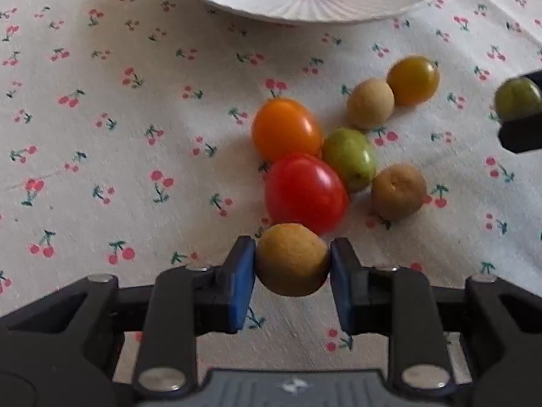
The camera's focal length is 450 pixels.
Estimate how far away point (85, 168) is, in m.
0.228
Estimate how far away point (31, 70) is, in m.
0.270
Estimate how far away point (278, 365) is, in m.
0.172
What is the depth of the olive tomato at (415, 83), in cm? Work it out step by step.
Real size ≈ 2.8 cm
Edge pixels: (405, 57), (423, 102)
Size in pixels = √((423 − 405)² + (102 − 57)²) = 48 px
Depth = focal length × real size ÷ size in pixels = 450 × 2.8 ÷ 48 = 26.2 cm
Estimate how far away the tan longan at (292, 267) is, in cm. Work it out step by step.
Real size ≈ 2.4 cm
Edge pixels: (292, 223), (292, 297)
Size in pixels = 297 − 223 = 74 px
Depth = focal length × real size ÷ size in pixels = 450 × 2.4 ÷ 74 = 14.6 cm
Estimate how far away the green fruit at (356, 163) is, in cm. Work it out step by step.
Real size ≈ 3.1 cm
Edge pixels: (332, 132), (371, 181)
Size in pixels = √((371 − 332)² + (181 − 132)²) = 63 px
Depth = focal length × real size ÷ size in pixels = 450 × 3.1 ÷ 63 = 22.1 cm
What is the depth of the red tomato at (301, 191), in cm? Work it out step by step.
Real size ≈ 3.8 cm
Edge pixels: (264, 182), (348, 204)
Size in pixels = √((348 − 264)² + (204 − 182)²) = 87 px
Depth = focal length × real size ÷ size in pixels = 450 × 3.8 ÷ 87 = 19.7 cm
